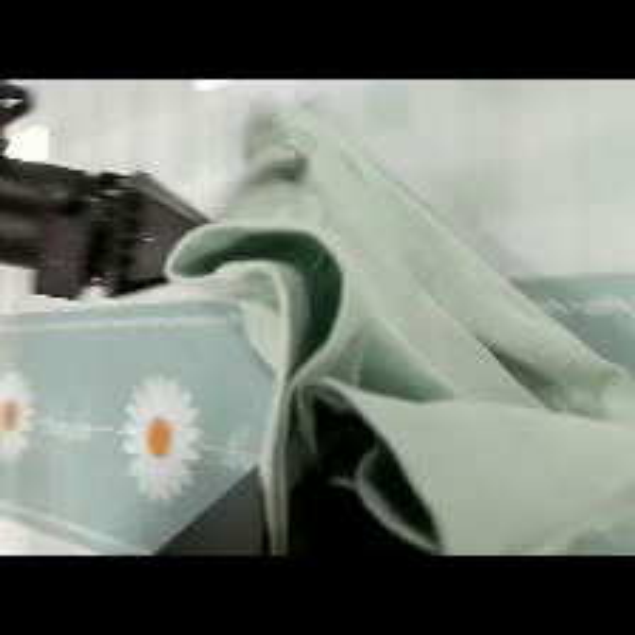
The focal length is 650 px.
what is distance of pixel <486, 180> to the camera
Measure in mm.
The depth is 424 millimeters.

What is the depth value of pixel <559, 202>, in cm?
Its depth is about 39.3 centimeters.

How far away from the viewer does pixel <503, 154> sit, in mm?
Maybe 418 millimeters.

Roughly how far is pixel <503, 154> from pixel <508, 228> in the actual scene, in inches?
roughly 1.9 inches

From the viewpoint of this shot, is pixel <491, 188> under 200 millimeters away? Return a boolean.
false

